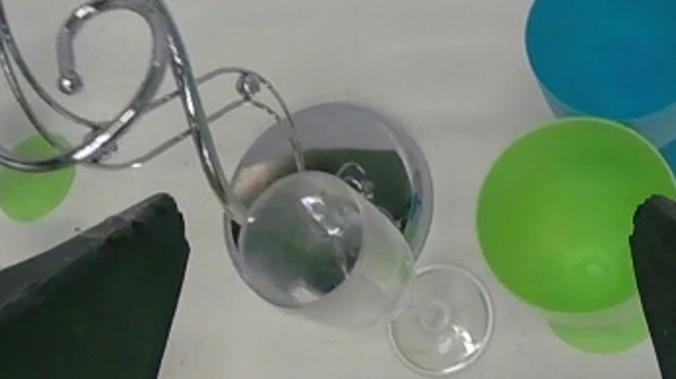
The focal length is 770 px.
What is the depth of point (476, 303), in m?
0.47
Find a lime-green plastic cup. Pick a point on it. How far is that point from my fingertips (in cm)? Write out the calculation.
Where the fingertips would meet: pixel (408, 213), depth ≈ 14.9 cm
Lime-green plastic cup: pixel (563, 195), depth ≈ 35.9 cm
Ahead = object depth - fingertip depth = 35.9 - 14.9 = 21.0 cm
Right of the fingertips ≈ 7.1 cm
Down from the fingertips ≈ 1.6 cm
Straight-line distance = √(ahead² + right² + down²) = √(21.0² + 7.1² + 1.6²) = 22.2 cm
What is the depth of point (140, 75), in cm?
62.5
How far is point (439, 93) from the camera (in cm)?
53.9
